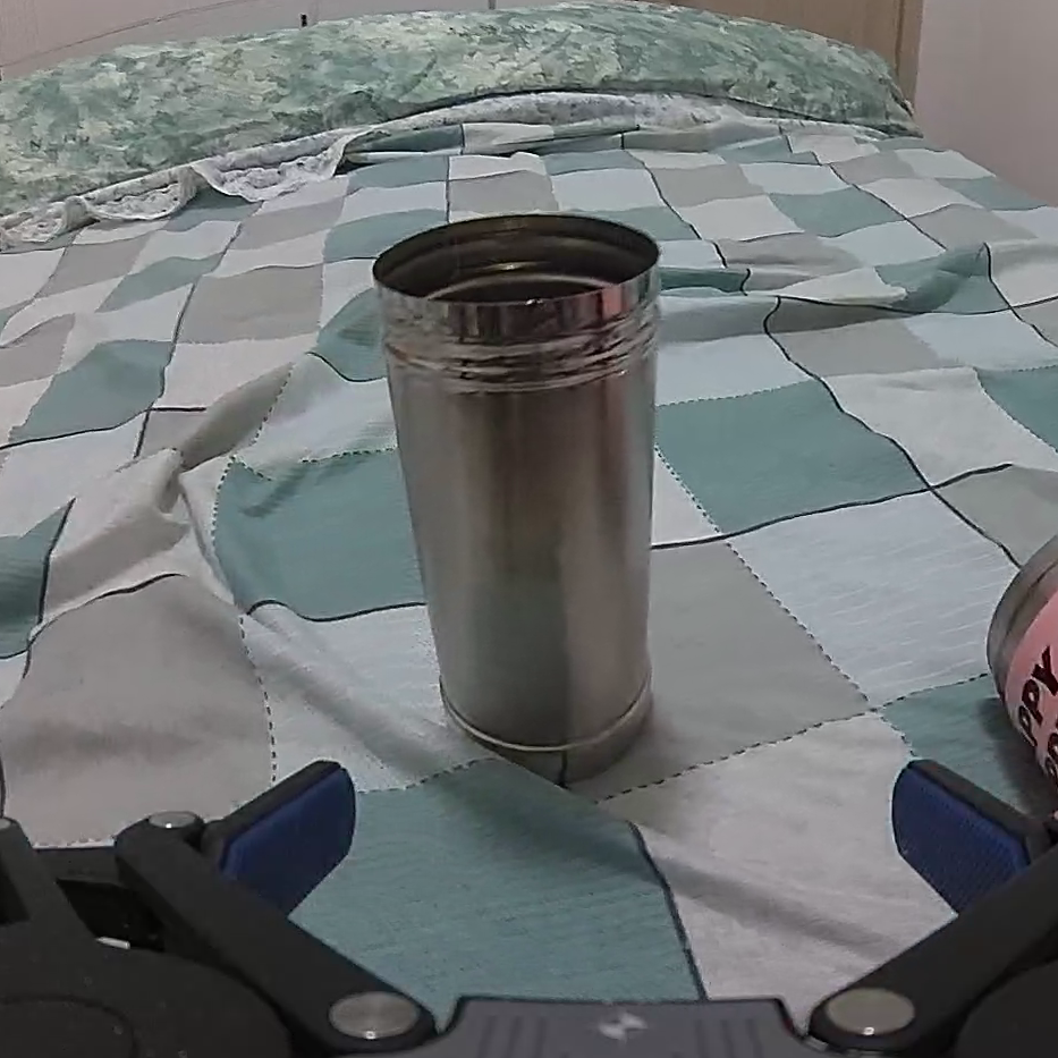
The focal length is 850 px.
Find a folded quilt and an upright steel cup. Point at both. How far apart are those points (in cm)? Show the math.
Folded quilt: at (289, 98), depth ≈ 86.6 cm
Upright steel cup: at (527, 494), depth ≈ 18.8 cm
Gap in the image plane ≈ 67.2 cm
Depth gap = 86.6 - 18.8 = 67.8 cm
Straight-line distance = sqrt(gap in the image plane^2 + depth gap^2) = sqrt(67.2^2 + 67.8^2) = 95.5 cm
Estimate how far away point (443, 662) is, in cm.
23.6
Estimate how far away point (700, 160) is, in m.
0.858
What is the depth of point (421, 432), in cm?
18.4
